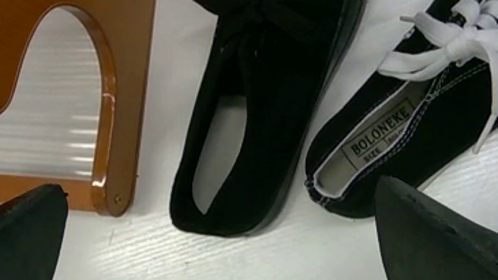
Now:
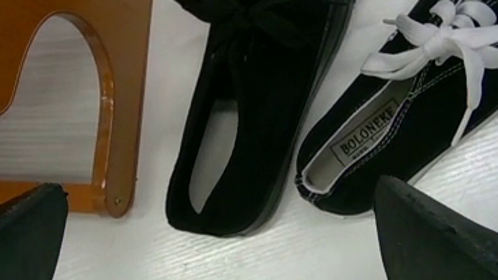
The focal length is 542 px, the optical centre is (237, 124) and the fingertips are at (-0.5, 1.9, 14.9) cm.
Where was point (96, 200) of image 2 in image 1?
[95, 197]
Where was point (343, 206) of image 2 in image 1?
[353, 210]
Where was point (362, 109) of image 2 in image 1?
[377, 110]
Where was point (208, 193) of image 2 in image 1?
[213, 193]
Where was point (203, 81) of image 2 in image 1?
[210, 76]
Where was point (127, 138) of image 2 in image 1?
[128, 135]
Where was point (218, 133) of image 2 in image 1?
[224, 130]
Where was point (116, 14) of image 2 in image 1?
[120, 5]
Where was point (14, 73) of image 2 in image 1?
[13, 70]
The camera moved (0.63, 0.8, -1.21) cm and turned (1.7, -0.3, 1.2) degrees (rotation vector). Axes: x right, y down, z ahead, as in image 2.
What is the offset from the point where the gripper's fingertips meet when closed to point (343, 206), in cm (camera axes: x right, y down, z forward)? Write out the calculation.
In image 1: (353, 210)
Lens distortion: small
With the camera's turn undone = (353, 210) rotated by (-1.7, 0.3, -1.2) degrees = (359, 224)
Parallax in y = 224 - 206 = 18 px
Pixels from centre = 224 - 124 = 100 px
Depth = (focal length * move down - pixels from centre * move ahead) / parallax = (542 * 0.8 - 100 * (-1.21)) / 18 = (433.6 - (-121)) / 18 = 554.6 / 18 = 30.8 cm
Right of the camera = (x - centre x) * depth / focal length = (343 - 237) * 30.8 / 542 = 6.0 cm
Down from the camera = (y - centre y) * depth / focal length = (206 - 124) * 30.8 / 542 = 4.7 cm
Offset = (right, down, depth) - fingertips = (6.0, 4.7, 30.8) - (-0.5, 1.9, 14.9) = (6.5, 2.8, 15.9) cm
Between the fingers? no
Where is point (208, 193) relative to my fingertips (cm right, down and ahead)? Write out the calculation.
In image 1: (213, 193)
Lens distortion: small
With the camera's turn undone = (213, 193) rotated by (-1.7, 0.3, -1.2) degrees = (217, 210)
Parallax in y = 210 - 193 = 17 px
Pixels from centre = 210 - 124 = 86 px
Depth = (focal length * move down - pixels from centre * move ahead) / parallax = (542 * 0.8 - 86 * (-1.21)) / 17 = (433.6 - (-104.06)) / 17 = 537.66 / 17 = 31.6 cm
Right of the camera = (x - centre x) * depth / focal length = (208 - 237) * 31.6 / 542 = -1.7 cm
Down from the camera = (y - centre y) * depth / focal length = (193 - 124) * 31.6 / 542 = 4.0 cm
Offset = (right, down, depth) - fingertips = (-1.7, 4.0, 31.6) - (-0.5, 1.9, 14.9) = (-1.2, 2.1, 16.7) cm
Between the fingers? no
